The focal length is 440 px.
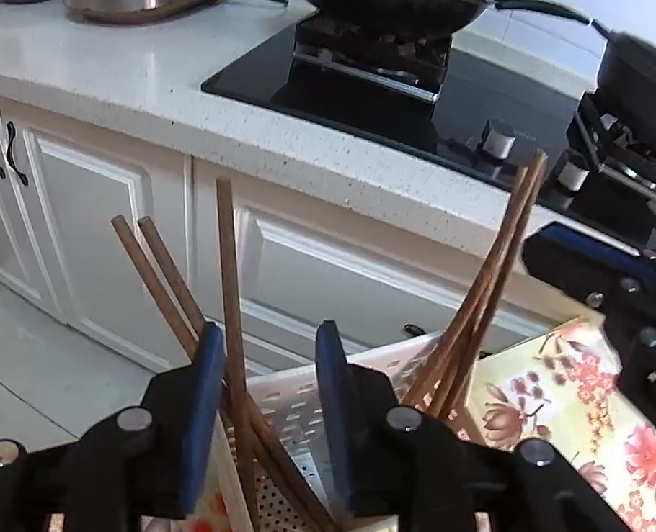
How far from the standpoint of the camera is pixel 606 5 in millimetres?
643

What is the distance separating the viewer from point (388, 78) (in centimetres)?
55.1

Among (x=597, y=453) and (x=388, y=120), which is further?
(x=388, y=120)

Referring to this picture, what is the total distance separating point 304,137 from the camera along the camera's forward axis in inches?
17.11

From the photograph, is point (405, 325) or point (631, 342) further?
point (405, 325)

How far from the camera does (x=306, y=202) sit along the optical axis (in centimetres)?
46.7

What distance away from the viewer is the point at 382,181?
409mm

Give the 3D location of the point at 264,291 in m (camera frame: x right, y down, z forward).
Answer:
(-0.087, 0.035, 0.604)

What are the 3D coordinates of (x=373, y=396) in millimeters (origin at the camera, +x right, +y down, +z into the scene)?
(10, 29, 95)

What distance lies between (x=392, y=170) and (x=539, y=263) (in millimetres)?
286

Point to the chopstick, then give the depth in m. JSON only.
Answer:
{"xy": [231, 300], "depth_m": 0.170}

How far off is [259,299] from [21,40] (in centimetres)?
57.8

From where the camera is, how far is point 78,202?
2.012 feet

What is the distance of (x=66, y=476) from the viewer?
6.2 cm

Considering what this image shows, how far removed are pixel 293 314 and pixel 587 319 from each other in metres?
0.393

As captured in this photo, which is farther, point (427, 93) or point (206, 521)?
point (427, 93)

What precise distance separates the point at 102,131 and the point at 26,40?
27.7 centimetres

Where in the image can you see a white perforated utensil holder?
(277, 518)

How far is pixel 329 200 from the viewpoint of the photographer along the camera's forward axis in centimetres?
42.9
